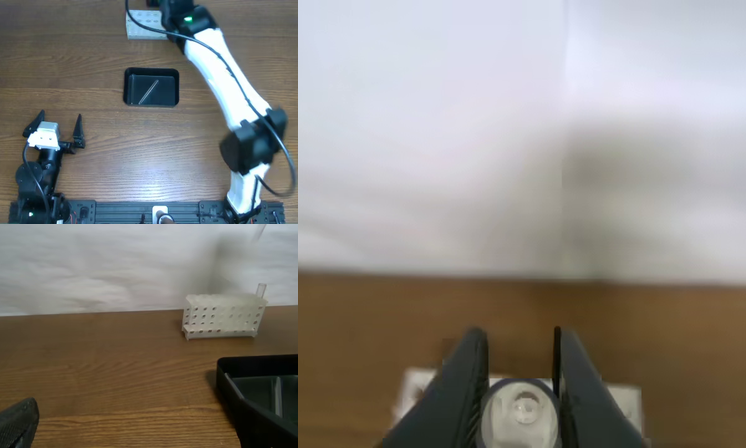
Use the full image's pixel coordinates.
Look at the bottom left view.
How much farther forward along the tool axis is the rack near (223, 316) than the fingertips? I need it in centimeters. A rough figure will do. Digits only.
38
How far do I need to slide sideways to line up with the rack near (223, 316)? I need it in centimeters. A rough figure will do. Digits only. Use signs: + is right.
18
